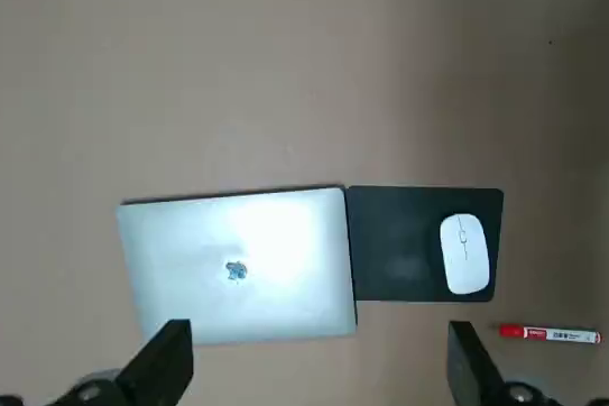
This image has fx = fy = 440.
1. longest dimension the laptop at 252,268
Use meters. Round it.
0.30
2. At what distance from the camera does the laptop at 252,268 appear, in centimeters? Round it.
59
